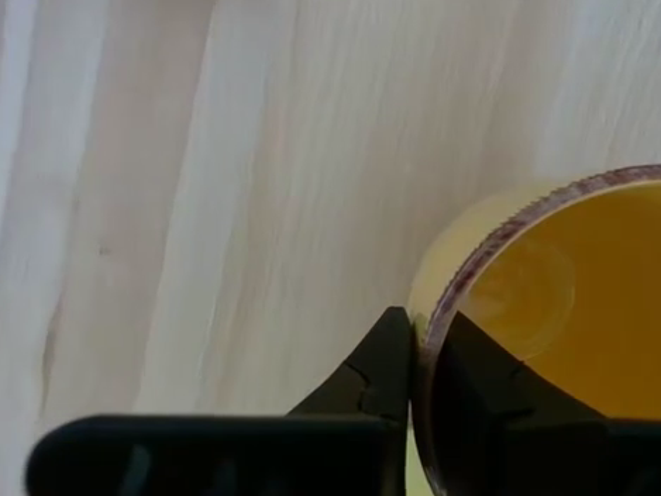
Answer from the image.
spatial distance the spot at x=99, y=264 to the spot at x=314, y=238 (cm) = 11.3
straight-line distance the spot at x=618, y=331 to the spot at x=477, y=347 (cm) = 7.9
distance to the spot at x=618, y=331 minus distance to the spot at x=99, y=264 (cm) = -11.7
